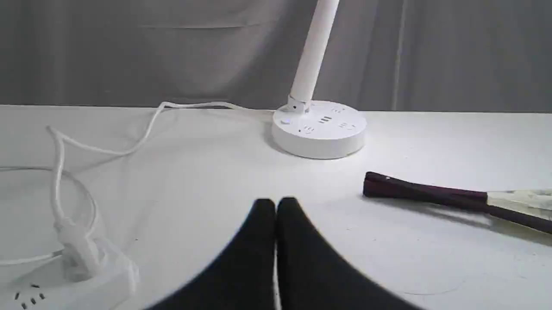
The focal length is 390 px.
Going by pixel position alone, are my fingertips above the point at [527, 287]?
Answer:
Yes.
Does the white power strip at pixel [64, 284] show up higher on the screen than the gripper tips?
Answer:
No.
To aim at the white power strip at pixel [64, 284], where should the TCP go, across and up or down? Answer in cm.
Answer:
Jog 16.6 cm to the left and 15.3 cm down.
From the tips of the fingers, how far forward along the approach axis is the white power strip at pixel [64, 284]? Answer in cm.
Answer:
Close to 15.0 cm.
